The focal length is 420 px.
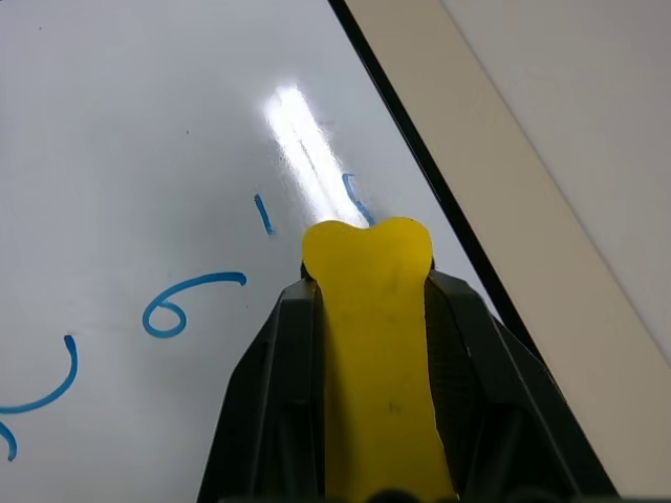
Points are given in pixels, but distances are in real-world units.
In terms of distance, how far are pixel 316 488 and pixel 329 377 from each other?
0.095 feet

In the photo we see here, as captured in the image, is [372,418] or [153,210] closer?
[372,418]

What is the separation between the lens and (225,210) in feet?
0.411

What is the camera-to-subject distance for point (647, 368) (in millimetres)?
122

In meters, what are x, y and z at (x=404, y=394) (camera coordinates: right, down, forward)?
(0.015, 0.030, 0.087)

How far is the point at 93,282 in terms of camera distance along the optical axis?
122mm

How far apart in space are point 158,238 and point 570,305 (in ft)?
0.416

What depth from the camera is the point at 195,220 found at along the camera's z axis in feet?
0.409

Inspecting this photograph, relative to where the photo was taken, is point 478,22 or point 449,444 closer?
point 449,444

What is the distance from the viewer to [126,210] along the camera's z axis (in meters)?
0.126

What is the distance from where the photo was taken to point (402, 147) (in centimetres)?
12.9

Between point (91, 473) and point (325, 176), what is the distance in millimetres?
106

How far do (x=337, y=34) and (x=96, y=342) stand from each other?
12.2 cm

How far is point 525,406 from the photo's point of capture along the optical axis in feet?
0.199

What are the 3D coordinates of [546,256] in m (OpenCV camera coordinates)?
(0.068, 0.002, 0.129)

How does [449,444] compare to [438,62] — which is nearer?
[449,444]

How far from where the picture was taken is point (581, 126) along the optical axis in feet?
0.449

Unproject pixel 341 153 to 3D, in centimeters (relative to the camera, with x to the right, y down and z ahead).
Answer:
(0.3, -3.0, 12.9)

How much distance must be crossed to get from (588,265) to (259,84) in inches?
4.70

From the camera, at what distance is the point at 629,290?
0.127 m

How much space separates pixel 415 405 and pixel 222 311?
6.1 centimetres
